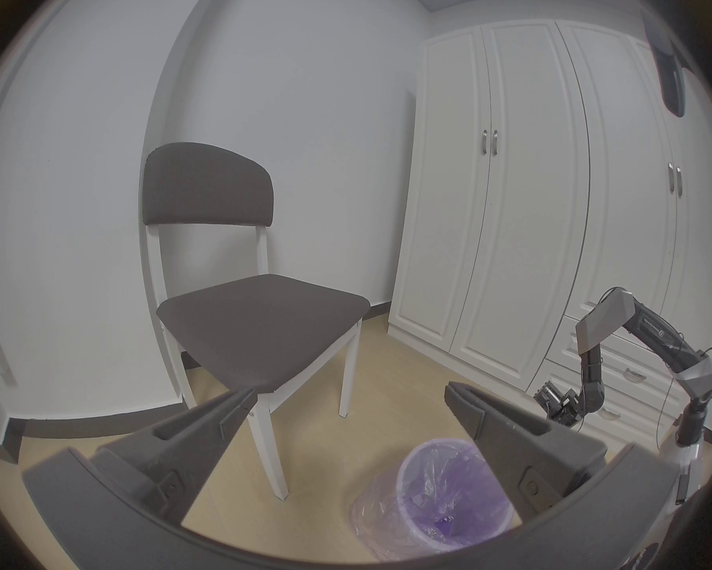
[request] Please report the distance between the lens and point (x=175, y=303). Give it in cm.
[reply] Estimated at 34.0 centimetres.
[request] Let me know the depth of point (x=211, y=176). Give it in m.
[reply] 0.401 metres.
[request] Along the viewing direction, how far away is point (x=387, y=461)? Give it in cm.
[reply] Somewhere near 47.7 centimetres.
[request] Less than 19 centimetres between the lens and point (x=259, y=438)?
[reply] No
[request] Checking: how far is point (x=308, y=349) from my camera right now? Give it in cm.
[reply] 28.5 centimetres from the camera.
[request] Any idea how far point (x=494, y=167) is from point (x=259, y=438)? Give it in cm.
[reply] Roughly 108.3 centimetres.
